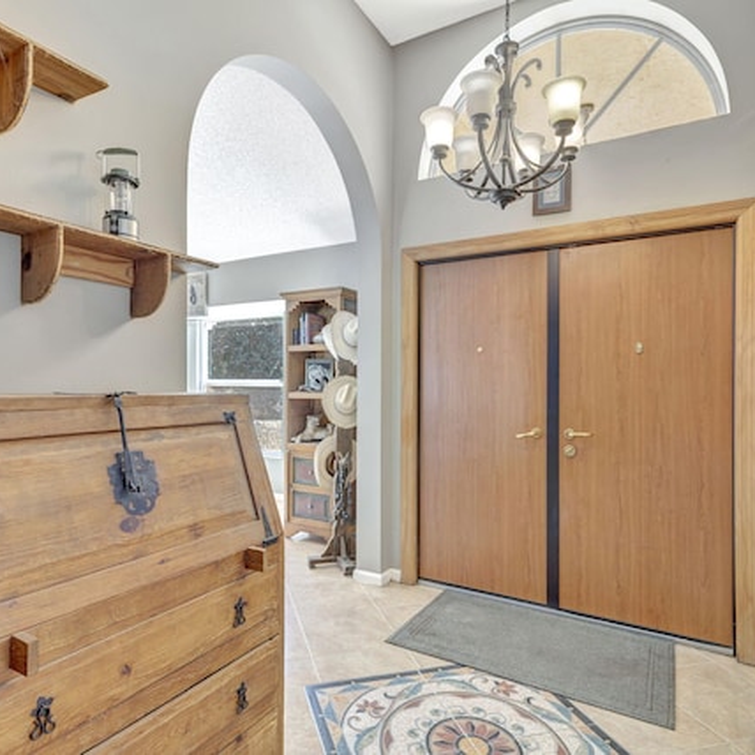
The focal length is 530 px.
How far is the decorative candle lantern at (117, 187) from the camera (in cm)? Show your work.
Edge pixels: (118, 147), (123, 237)
Physical size ≈ 26.6 cm
Size in pixels = √((123 - 118)² + (237 - 147)²) = 90 px
Distance = focal length · physical size / size in pixels = 530 · 26.6 / 90 = 156.6 cm
